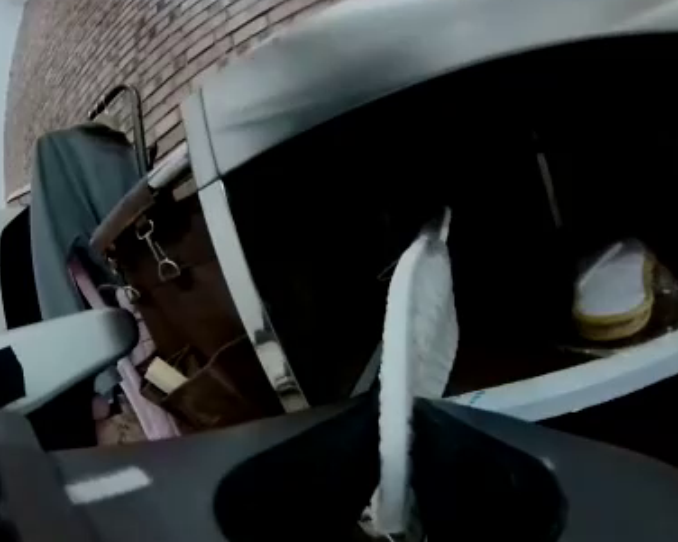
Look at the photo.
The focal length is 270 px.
Question: What's the spatial distance between the shelf at column 637, row 359 and the surface at column 543, row 404 (centimetres)?
Answer: Around 8.2 cm.

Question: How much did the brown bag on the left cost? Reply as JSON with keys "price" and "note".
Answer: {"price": null, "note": "can't tell the price from the photo"}

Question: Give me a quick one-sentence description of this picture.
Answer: A wrist-camera view of a gripper with a thin white item between its dark fingers, in front of a dark pale-edged compartment, with a brown bag, hanging clothes and a brick wall to the left.

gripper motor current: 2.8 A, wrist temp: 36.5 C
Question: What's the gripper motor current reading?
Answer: 2.8 A

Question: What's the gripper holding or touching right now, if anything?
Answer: A thin white textured item, possibly a shoe.

